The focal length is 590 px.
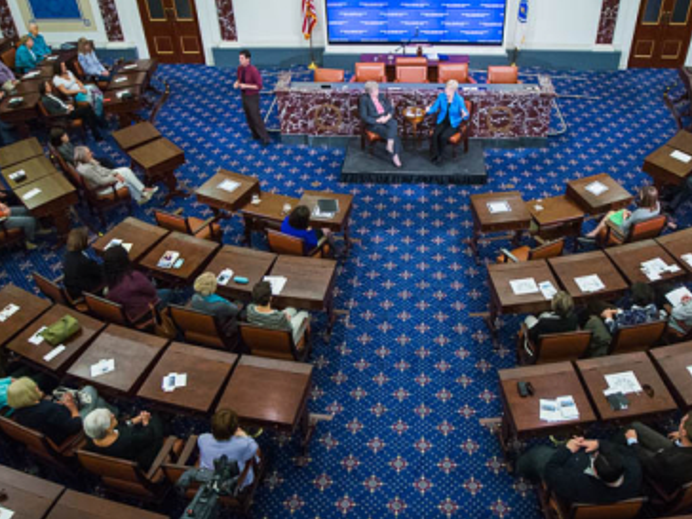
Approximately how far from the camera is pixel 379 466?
534 cm

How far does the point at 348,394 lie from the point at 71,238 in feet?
10.6

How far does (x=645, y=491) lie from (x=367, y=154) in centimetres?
687

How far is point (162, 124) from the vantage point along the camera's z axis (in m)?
11.3

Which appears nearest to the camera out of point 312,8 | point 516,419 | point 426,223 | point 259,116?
point 516,419

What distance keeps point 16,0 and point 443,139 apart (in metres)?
10.1

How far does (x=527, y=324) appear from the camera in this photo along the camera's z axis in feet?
18.9

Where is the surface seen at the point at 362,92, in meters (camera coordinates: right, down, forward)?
(0.31, -2.72, 9.60)

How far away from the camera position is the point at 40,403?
492 centimetres

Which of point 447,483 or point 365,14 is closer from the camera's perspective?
point 447,483

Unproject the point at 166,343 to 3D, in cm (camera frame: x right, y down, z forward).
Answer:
(-160, 77, 565)

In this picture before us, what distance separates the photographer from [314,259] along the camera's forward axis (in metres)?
6.66

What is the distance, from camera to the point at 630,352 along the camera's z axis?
517 cm

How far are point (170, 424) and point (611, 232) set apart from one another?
17.2ft

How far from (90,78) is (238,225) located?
18.9 ft

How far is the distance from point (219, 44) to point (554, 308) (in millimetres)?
10727

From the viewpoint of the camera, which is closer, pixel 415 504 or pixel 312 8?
pixel 415 504

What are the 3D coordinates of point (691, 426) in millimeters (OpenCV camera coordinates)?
(2444, 1186, 3853)

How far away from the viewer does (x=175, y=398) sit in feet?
16.8

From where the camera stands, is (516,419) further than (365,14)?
No

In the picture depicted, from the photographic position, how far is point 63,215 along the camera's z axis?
820 cm

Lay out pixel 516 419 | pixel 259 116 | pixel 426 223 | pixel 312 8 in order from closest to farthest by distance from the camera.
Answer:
pixel 516 419
pixel 426 223
pixel 259 116
pixel 312 8

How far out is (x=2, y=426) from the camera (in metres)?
5.15
